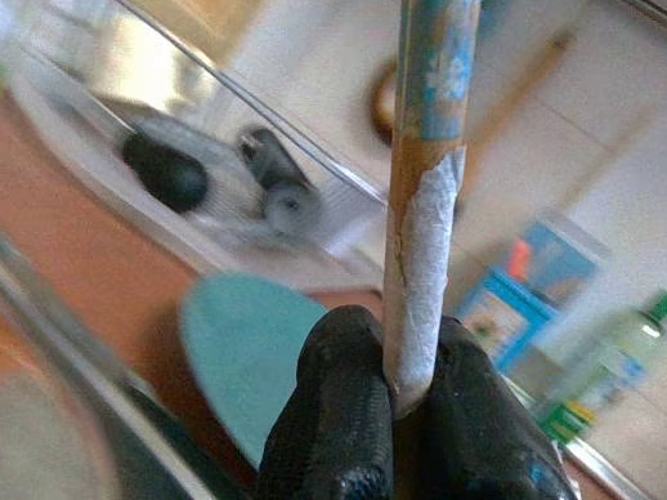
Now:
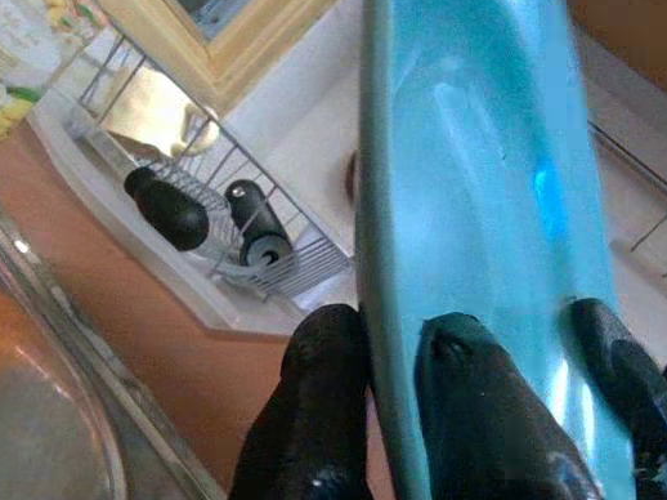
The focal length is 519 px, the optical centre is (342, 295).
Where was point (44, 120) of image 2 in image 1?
[24, 91]
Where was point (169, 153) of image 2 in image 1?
[162, 109]
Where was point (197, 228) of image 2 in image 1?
[199, 189]
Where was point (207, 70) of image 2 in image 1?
[199, 8]
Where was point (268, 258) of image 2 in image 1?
[289, 209]
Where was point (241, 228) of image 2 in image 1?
[257, 180]
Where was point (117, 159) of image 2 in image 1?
[105, 123]
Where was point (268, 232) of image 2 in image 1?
[286, 180]
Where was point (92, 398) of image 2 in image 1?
[81, 405]
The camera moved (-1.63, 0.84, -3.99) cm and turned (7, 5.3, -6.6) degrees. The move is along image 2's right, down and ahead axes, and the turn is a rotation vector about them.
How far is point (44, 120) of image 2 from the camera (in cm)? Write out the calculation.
Same point in image 1: (24, 91)
Lens distortion: small
With the camera's turn undone = (24, 91) rotated by (-7, -5.3, 6.6) degrees = (-7, 113)
Parallax in x = -7 - 44 = -51 px
Pixels from centre = -7 - 342 = -349 px
Depth = (focal length * move right - pixels from centre * move ahead) / parallax = (519 * (-1.63) - (-349) * (-3.99)) / (-51) = (-845.97 - 1392.51) / (-51) = -2238.48 / (-51) = 43.9 cm
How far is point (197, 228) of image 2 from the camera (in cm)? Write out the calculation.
Same point in image 1: (199, 189)
Lens distortion: small
With the camera's turn undone = (199, 189) rotated by (-7, -5.3, 6.6) degrees = (159, 233)
Parallax in x = 159 - 197 = -38 px
Pixels from centre = 159 - 342 = -183 px
Depth = (focal length * move right - pixels from centre * move ahead) / parallax = (519 * (-1.63) - (-183) * (-3.99)) / (-38) = (-845.97 - 730.17) / (-38) = -1576.14 / (-38) = 41.5 cm
